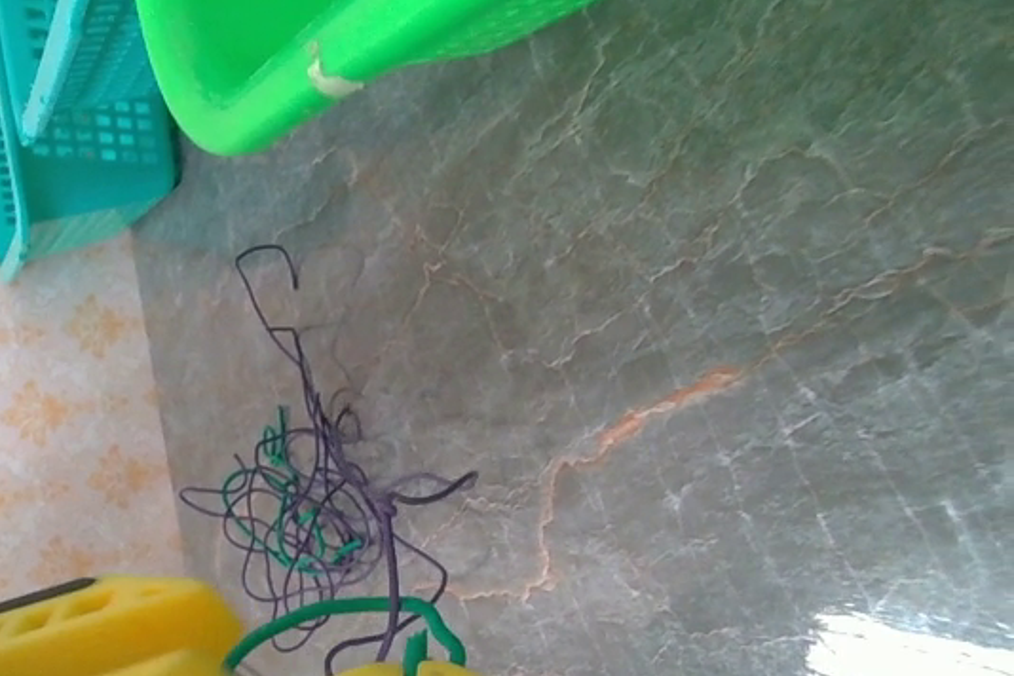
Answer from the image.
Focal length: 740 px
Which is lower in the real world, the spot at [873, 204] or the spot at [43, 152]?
spot at [873, 204]
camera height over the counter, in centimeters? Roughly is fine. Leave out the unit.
17
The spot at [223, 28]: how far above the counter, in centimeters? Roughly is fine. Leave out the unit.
8
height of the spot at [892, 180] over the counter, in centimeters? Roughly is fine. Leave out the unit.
0
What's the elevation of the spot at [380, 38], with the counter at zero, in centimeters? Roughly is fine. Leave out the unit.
10
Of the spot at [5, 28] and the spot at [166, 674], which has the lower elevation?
spot at [5, 28]
